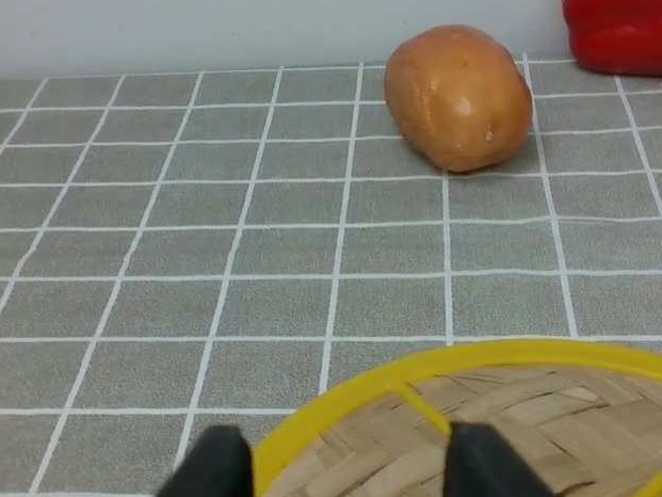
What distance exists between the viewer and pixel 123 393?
357 mm

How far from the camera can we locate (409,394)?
31.7 cm

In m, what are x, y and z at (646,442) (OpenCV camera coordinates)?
(0.092, 0.057, 0.282)

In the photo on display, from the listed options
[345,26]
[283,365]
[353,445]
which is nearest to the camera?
[353,445]

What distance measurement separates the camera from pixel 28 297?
1.348 ft

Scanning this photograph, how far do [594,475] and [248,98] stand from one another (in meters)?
0.34

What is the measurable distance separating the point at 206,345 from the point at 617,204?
193 mm

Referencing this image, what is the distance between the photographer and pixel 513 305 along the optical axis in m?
0.38

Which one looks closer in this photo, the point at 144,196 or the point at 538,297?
the point at 538,297

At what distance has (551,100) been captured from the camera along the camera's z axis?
0.51 metres

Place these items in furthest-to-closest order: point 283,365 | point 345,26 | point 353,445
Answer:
point 345,26 → point 283,365 → point 353,445

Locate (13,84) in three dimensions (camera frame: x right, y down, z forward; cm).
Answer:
(-19.1, -9.9, 58.1)

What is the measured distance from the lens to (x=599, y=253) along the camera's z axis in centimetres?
40.2

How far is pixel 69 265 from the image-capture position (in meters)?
0.43

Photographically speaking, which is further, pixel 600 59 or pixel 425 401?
pixel 600 59

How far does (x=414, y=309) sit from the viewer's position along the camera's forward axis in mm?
382

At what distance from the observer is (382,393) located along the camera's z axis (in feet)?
1.05

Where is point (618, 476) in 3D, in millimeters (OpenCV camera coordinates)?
(80, 63, 267)

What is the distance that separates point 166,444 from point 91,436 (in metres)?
0.03

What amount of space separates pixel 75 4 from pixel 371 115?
0.19 m

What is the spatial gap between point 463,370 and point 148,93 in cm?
30.8

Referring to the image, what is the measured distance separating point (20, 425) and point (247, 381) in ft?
0.27

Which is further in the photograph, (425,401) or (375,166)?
(375,166)
